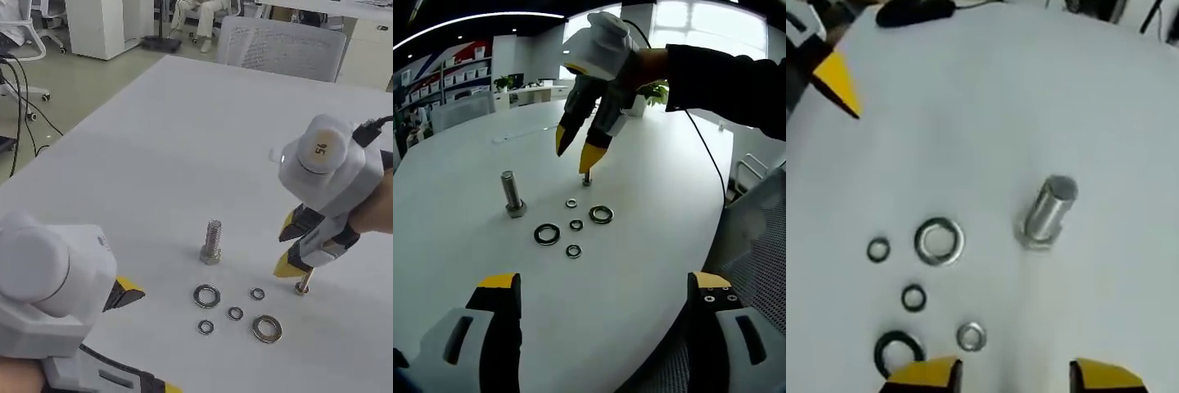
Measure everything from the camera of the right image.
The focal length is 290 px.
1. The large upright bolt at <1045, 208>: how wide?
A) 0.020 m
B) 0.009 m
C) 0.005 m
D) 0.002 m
A
